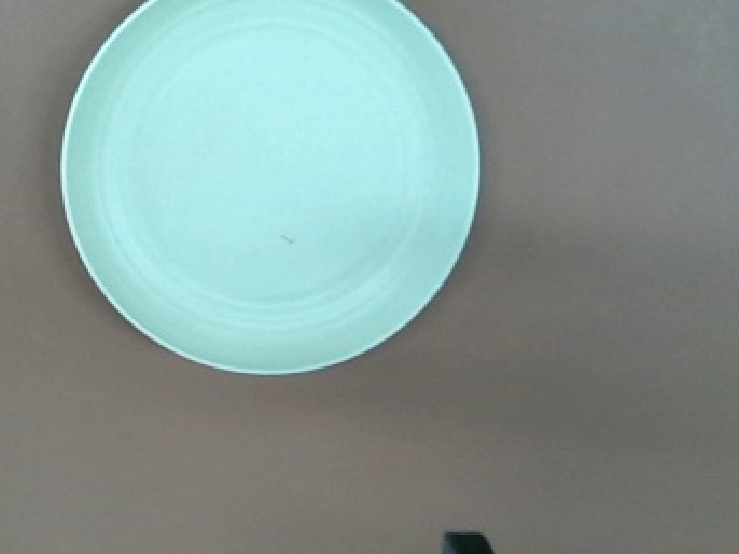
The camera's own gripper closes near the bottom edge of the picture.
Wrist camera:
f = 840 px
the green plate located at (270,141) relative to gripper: right by 1.9cm, then up by 8.3cm, then forward by 30.3cm
